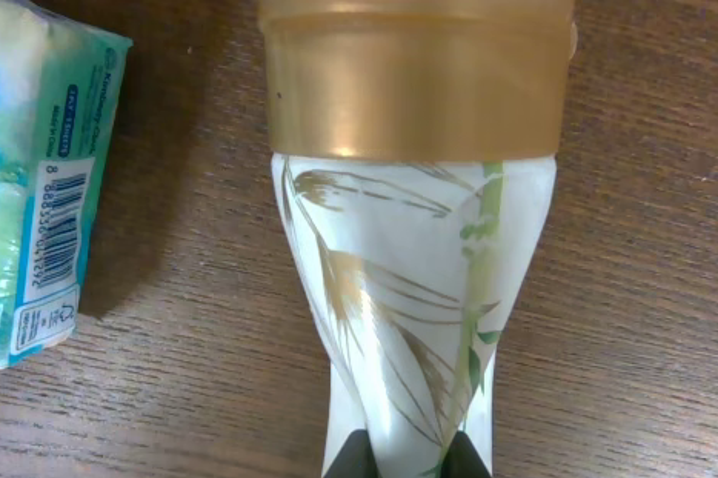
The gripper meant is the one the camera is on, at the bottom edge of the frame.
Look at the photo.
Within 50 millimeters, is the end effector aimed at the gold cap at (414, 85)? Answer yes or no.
No
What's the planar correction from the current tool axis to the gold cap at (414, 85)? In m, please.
Right 0.001 meters / up 0.066 meters
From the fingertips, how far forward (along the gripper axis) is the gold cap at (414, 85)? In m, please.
0.009 meters
